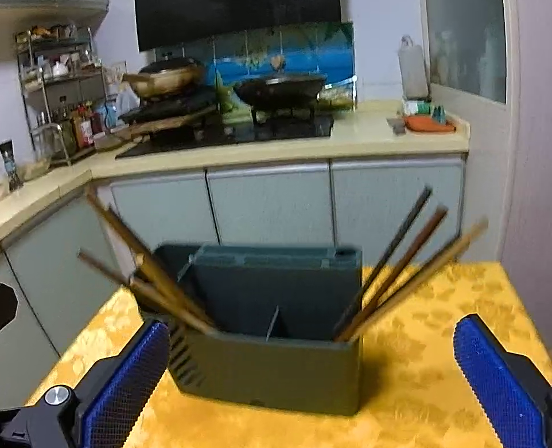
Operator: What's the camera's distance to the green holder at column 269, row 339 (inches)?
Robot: 11 inches
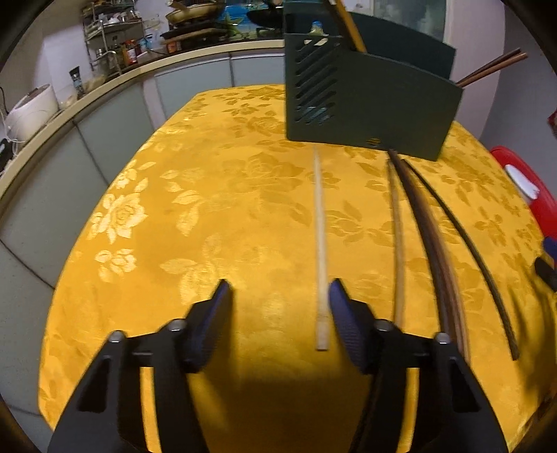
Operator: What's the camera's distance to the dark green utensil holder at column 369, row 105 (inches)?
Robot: 7 inches
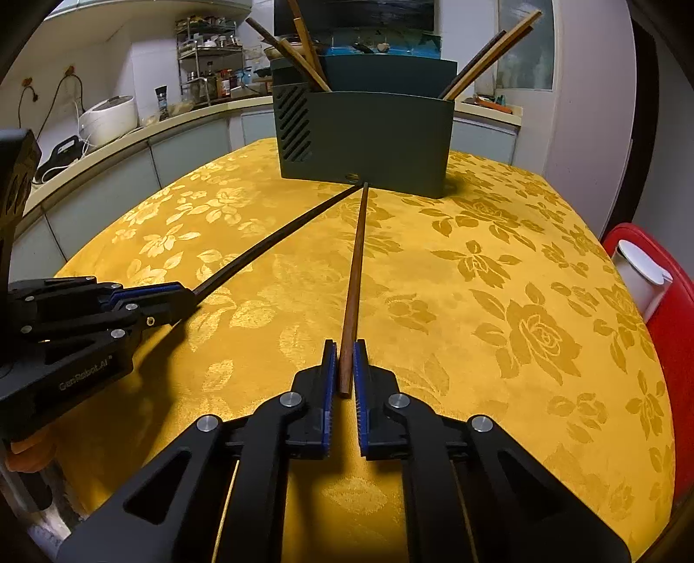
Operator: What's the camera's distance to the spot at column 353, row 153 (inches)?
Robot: 11 inches
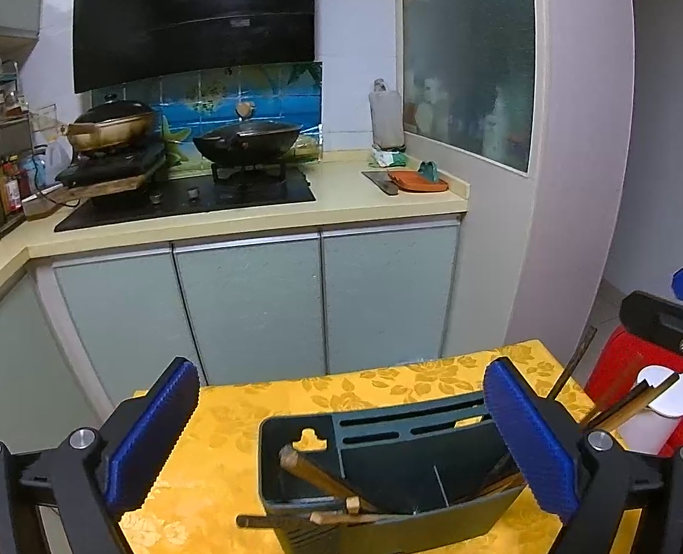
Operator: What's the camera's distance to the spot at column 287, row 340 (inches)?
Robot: 41 inches
